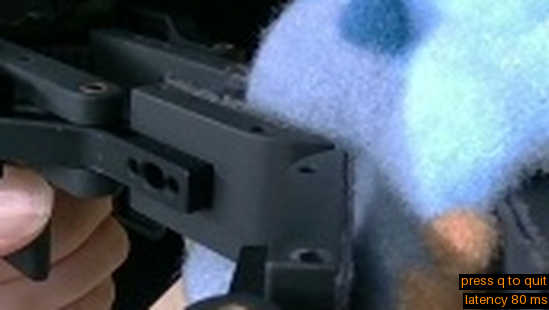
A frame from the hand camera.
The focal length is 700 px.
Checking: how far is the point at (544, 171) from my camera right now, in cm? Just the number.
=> 8.9
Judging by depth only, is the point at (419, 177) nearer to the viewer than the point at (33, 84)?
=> Yes
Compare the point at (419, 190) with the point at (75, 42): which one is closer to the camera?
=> point at (419, 190)
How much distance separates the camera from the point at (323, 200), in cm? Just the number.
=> 8.3
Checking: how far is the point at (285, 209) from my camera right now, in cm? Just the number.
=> 8.2
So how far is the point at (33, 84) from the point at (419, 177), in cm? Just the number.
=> 7.8
